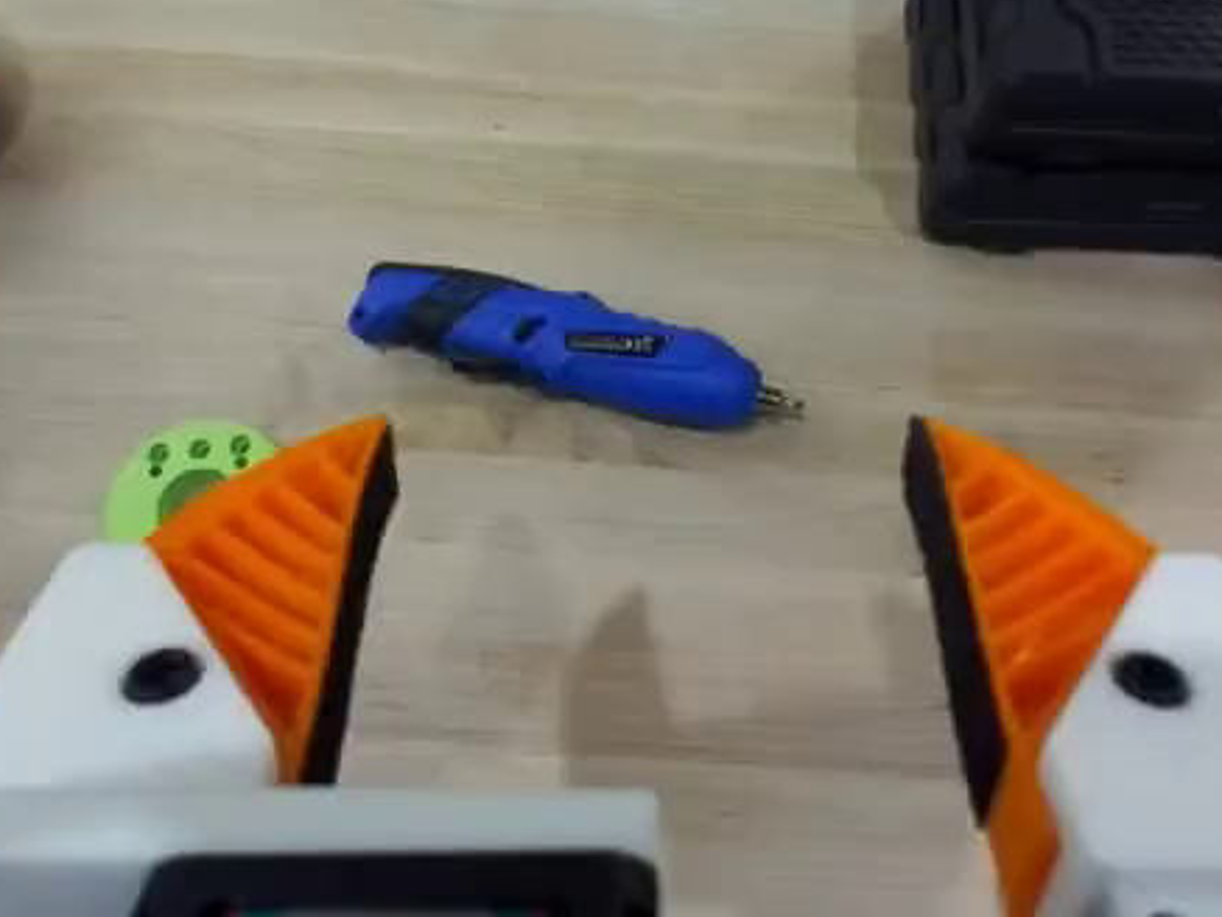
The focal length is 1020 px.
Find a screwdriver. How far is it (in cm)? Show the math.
Position in the image: (510, 331)
Edges: (361, 293), (798, 401)
Span in the image = √((798 − 361)² + (401 − 293)²) = 450 px
Physical span ≈ 22.5 cm
Distance = focal length × physical span / span in the image = 1020 × 22.5 / 450 = 51.0 cm
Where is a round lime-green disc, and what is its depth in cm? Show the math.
Position in the image: (199, 451)
Edges: (105, 516), (243, 425)
Span in the image = √((243 − 105)² + (516 − 425)²) = 165 px
Physical span ≈ 7.4 cm
Distance = focal length × physical span / span in the image = 1020 × 7.4 / 165 = 45.7 cm
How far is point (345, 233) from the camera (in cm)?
55.3
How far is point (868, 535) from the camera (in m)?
0.502
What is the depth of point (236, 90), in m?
0.582
